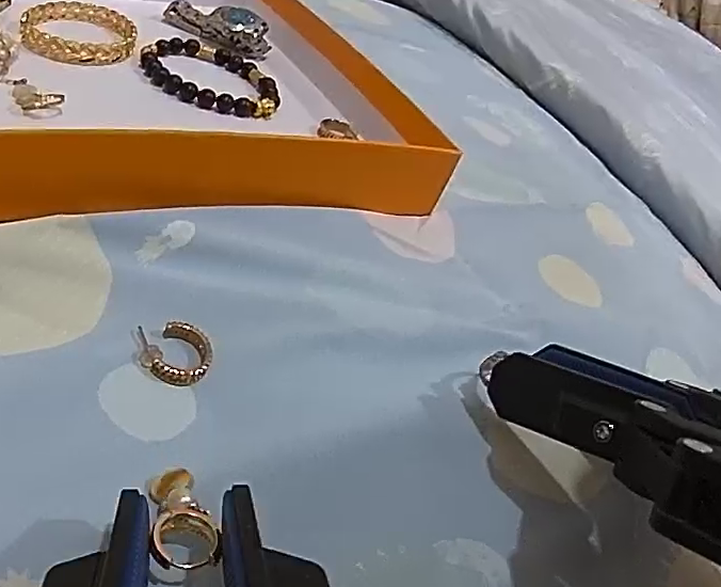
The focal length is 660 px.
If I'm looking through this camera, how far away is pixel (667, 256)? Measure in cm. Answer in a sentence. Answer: From the lens, pixel (667, 256) is about 36.8 cm away.
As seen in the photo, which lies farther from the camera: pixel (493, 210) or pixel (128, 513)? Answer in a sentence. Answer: Of pixel (493, 210) and pixel (128, 513), the one with the larger depth is pixel (493, 210).
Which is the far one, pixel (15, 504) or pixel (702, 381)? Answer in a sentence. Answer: Of pixel (15, 504) and pixel (702, 381), the more distant from the viewpoint is pixel (702, 381).
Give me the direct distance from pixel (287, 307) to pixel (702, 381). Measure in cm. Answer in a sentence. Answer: The distance of pixel (287, 307) from pixel (702, 381) is about 20.9 cm.
